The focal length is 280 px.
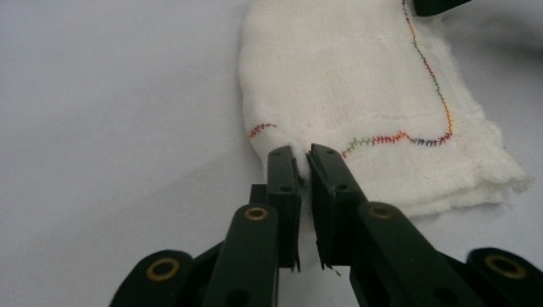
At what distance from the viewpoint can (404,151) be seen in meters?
0.114

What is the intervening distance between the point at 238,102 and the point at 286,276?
0.086 meters

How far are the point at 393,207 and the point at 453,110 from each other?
0.346ft

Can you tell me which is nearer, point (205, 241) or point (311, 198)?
point (311, 198)

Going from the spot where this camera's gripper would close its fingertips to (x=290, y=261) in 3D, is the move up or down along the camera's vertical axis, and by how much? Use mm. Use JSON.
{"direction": "down", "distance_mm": 23}

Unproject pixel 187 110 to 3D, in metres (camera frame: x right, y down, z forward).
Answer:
(-0.041, -0.021, 0.137)

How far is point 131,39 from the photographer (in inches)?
5.97

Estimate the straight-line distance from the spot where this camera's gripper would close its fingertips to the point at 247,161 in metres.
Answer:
0.027

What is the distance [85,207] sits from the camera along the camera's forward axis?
0.357ft

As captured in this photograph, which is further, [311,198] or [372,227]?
[311,198]

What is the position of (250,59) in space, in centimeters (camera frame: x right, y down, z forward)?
(-1.0, -4.6, 13.6)

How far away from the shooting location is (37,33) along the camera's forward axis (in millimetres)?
143

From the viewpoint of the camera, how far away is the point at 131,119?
13.0 centimetres

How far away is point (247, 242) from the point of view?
0.199 ft

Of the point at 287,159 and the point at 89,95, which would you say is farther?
the point at 89,95

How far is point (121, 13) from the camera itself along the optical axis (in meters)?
0.159

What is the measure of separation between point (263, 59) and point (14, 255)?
0.414 ft

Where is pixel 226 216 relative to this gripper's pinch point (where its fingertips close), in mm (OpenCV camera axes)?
(-29, 20, 4)

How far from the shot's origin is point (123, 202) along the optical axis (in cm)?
11.2

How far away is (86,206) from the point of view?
109 millimetres

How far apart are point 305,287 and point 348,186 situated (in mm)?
56

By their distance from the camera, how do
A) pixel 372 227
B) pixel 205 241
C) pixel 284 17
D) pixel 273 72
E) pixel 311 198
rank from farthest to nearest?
pixel 284 17 → pixel 273 72 → pixel 205 241 → pixel 311 198 → pixel 372 227

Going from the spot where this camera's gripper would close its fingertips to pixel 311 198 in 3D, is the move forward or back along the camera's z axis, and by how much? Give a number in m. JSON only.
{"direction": "back", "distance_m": 0.022}

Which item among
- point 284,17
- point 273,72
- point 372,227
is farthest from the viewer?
point 284,17

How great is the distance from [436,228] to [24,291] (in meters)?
0.154

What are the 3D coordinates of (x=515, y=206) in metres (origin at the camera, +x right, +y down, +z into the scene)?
(0.124, 0.027, 0.139)

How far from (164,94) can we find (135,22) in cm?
5.5
